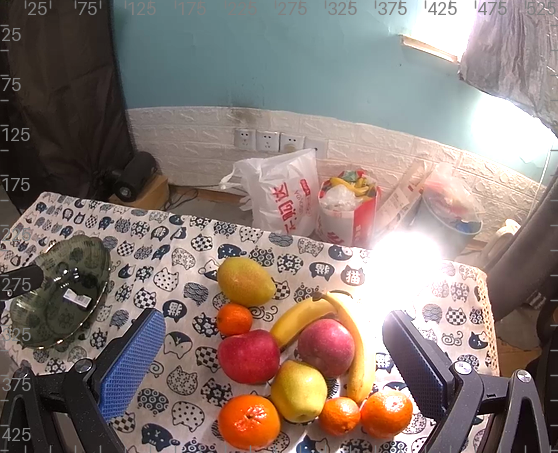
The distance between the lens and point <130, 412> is 21.5 cm.
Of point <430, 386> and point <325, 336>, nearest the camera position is point <430, 386>.
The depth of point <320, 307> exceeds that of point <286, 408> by 11.4 cm.
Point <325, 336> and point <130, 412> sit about 26.5 cm from each other.
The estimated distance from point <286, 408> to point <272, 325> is 13.5 cm.
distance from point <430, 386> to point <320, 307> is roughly 28.3 cm
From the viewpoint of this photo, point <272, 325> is 34.8 cm away.
